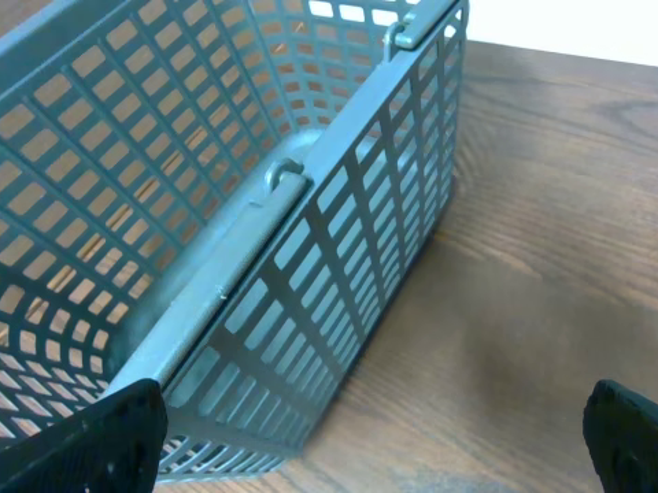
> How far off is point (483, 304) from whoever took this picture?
approx. 16.2 inches
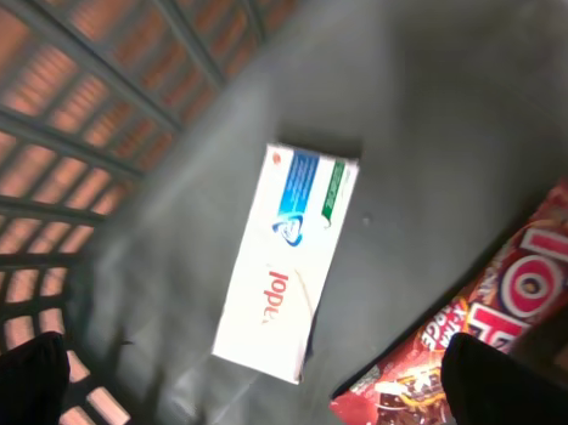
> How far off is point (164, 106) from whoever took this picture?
approx. 7.9 inches
